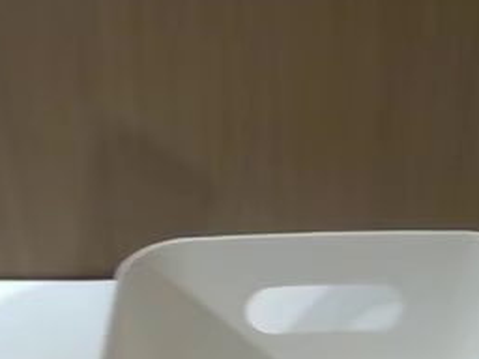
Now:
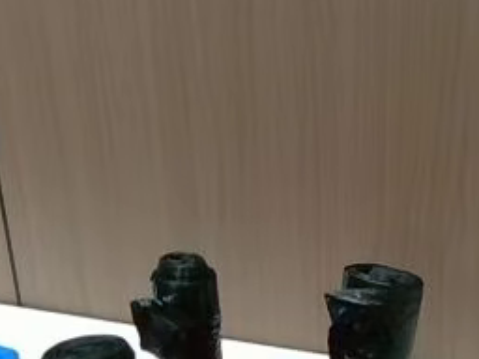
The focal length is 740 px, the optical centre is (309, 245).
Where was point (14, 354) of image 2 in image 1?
out of view
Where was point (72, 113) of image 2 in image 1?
out of view
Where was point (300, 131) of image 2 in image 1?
out of view
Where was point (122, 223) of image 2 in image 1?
out of view
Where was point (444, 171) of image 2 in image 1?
out of view
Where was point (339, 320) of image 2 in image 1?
out of view
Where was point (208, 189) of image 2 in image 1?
out of view
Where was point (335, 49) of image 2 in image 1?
out of view
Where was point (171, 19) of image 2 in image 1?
out of view
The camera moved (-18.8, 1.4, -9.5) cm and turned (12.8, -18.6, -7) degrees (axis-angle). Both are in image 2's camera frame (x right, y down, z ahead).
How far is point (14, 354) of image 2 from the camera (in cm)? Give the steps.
Match in image 1: out of view, so can't triangulate
Estimated depth ≈ 53.0 cm
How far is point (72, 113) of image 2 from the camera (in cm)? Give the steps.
Match in image 1: out of view, so can't triangulate
Estimated depth ≈ 66.7 cm
